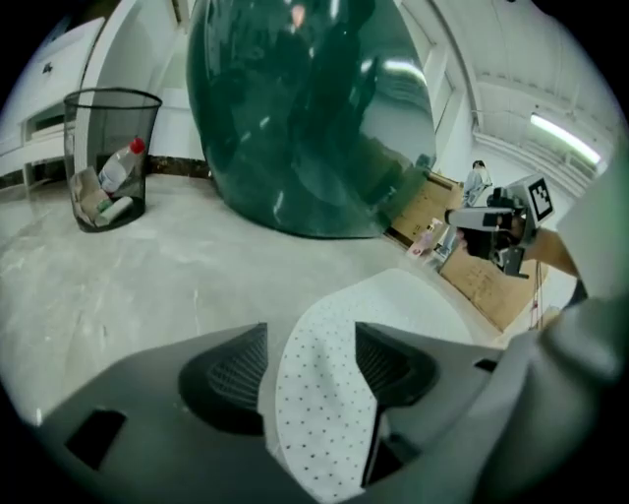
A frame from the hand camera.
When the spot at pixel column 298, row 382 and the spot at pixel column 345, row 231 are compared by distance to the camera, the closer is the spot at pixel column 298, row 382.
The straight-line distance between the spot at pixel column 205, row 169 and the spot at pixel column 326, row 309 is 843 millimeters.
From where the picture was taken, the spot at pixel column 205, row 169 is about 597 millimeters away.
The direct distance between the spot at pixel column 369, row 317 and the spot at pixel column 298, row 382 works out to 168 millimeters.
The spot at pixel column 436, row 206 and the spot at pixel column 332, row 372 differ in depth, and the closer of them is the spot at pixel column 332, row 372.
In this image, the depth of the spot at pixel column 369, row 317 is roughly 245 millimeters.
Looking through the camera, the spot at pixel column 326, row 309 is about 229 millimeters away.
The spot at pixel column 436, row 206 and the spot at pixel column 345, row 231 are 689 millimeters apart.
